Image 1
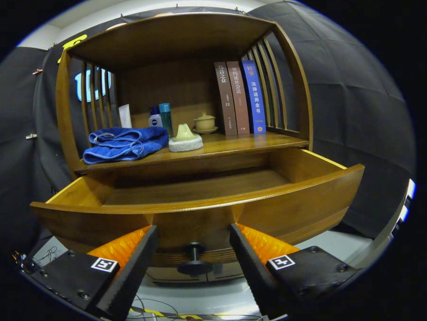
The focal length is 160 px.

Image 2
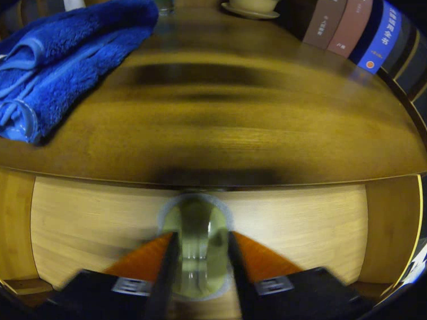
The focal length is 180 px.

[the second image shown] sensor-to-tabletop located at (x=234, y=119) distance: 87mm.
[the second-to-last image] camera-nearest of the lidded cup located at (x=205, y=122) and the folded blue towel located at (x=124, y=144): The folded blue towel.
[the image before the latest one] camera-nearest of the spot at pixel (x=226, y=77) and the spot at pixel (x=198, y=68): The spot at pixel (x=226, y=77).
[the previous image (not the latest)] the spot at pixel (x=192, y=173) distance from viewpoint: 444mm.
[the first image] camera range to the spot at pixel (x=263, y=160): 458mm.
